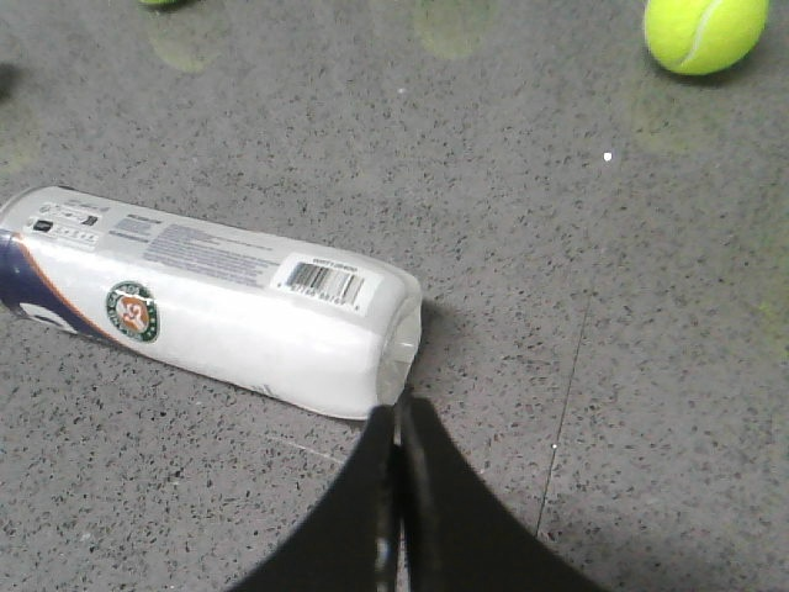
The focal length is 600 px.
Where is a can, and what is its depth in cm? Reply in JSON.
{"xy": [311, 326], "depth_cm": 23.5}
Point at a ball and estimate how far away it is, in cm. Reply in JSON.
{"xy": [694, 36], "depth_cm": 34.2}
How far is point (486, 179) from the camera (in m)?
0.361
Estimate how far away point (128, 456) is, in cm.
28.9
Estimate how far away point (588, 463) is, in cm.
25.5
